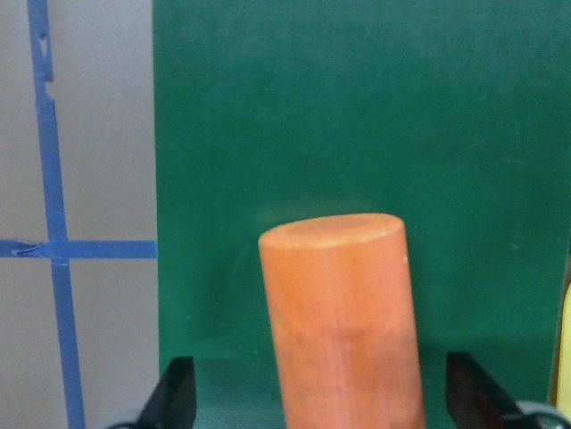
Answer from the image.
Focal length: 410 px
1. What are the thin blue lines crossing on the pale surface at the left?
Strips of blue tape
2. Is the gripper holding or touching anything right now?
No, the fingers are open with a gap on both sides of the orange object between them.
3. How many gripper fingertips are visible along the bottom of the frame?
Two
4. Report the point-to-point distance between pixel (x=492, y=293) and the plain orange cylinder located at (x=343, y=312).
6.4 cm
5. How far from the camera would you say the plain orange cylinder located at (x=343, y=312) is?
12.4 cm
